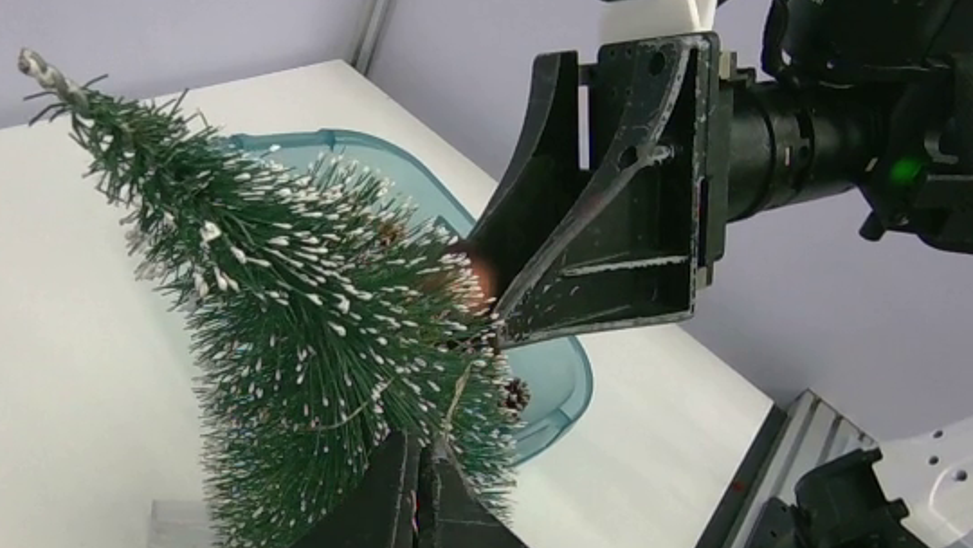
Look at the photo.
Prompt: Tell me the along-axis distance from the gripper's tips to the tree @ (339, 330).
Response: 0.010 m

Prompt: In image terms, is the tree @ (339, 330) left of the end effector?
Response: Yes

